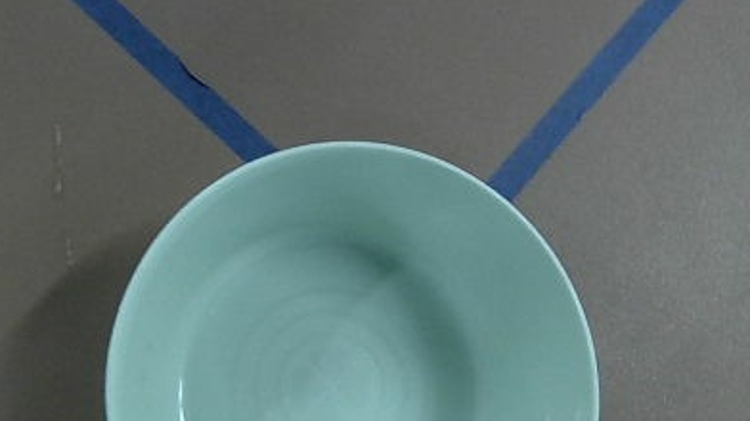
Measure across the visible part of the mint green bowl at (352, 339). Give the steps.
Physical size ≈ 12.0 cm
Opposite edges: (107, 369), (592, 344)
Apparent size = √((592 - 107)² + (369 - 344)²) = 486 px
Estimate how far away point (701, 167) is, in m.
0.29
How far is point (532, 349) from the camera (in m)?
0.24
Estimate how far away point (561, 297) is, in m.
0.23
